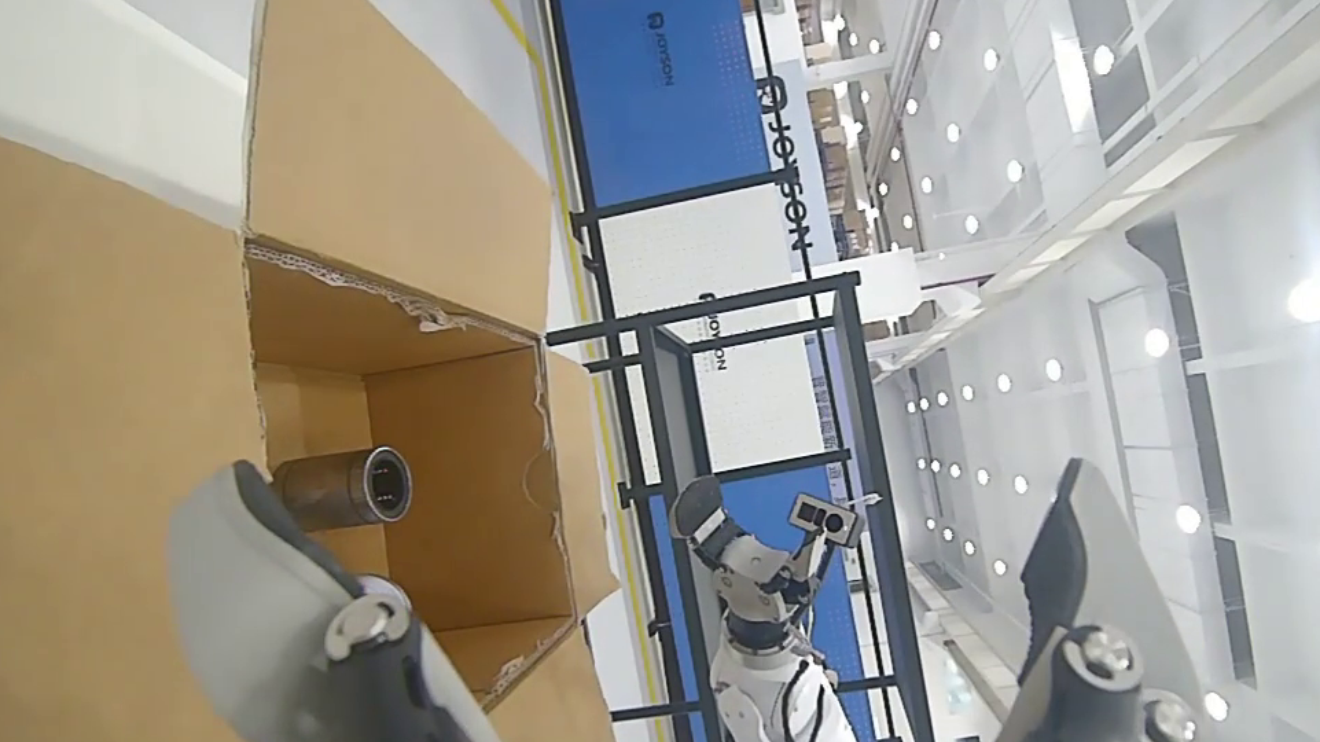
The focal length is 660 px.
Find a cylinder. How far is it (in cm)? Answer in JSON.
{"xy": [366, 487], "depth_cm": 41.7}
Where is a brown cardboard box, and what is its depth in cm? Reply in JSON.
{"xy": [98, 345], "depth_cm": 16.5}
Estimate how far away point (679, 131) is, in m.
3.291
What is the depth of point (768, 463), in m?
3.291
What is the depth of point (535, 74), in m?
3.117
